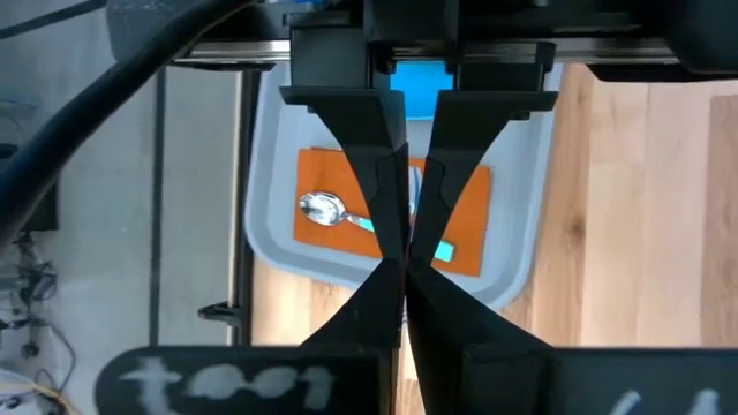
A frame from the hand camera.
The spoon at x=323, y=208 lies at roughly 0.460 meters from the camera.
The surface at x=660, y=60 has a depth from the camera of 0.110 meters.
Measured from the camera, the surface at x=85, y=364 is 2.159 meters away.
